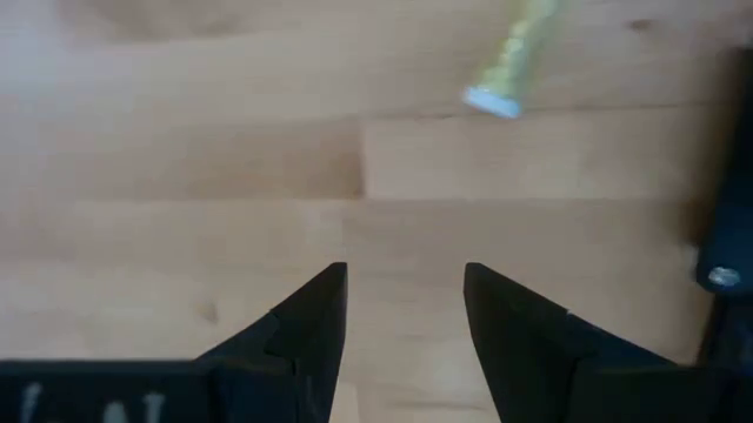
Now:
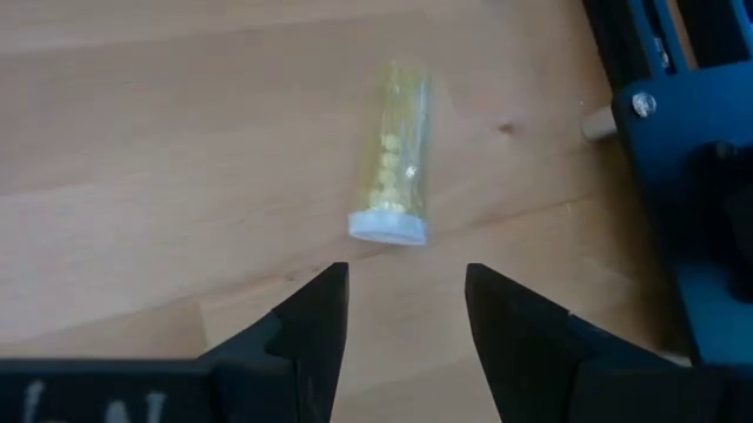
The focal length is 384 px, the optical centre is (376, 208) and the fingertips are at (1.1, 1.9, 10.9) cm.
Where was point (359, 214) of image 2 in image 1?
[471, 88]
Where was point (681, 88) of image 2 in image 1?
out of view
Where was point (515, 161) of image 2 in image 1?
[636, 59]
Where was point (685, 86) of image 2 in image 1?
out of view
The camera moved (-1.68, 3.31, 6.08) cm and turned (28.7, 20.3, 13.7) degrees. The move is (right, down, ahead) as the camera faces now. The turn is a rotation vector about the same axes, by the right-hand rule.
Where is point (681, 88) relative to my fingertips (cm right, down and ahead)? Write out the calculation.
Match in image 1: out of view, so can't triangulate
Estimated depth ≈ 14.5 cm
Right of the camera ≈ 11.7 cm
Down from the camera ≈ -4.6 cm
Offset = (right, down, depth) - fingertips = (11.7, -4.6, 14.5) - (1.1, 1.9, 10.9) = (10.6, -6.5, 3.6) cm
Would the fingertips close on that exact spot? no
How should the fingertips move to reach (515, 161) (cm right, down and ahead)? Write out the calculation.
Match in image 1: (636, 59)
Lens distortion: small
Without the rotation = (636, 59) rotated by (-28.7, -20.3, -13.7) degrees = (446, 234)
Disparity in y = 234 - 161 = 73 px
Pixels from centre = 234 - 208 = 26 px
Depth = (focal length · move down - pixels from centre · move ahead) / disparity = (384 · 3.31 - 26 · 6.08) / 73 = (1271.04 - 158.08) / 73 = 1112.96 / 73 = 15.2 cm
Right of the camera = (x - centre x) · depth / focal length = (515 - 376) · 15.2 / 384 = 5.5 cm
Down from the camera = (y - centre y) · depth / focal length = (161 - 208) · 15.2 / 384 = -1.9 cm
Offset = (right, down, depth) - fingertips = (5.5, -1.9, 15.2) - (1.1, 1.9, 10.9) = (4.4, -3.8, 4.3) cm
Would the fingertips close on that exact spot? no
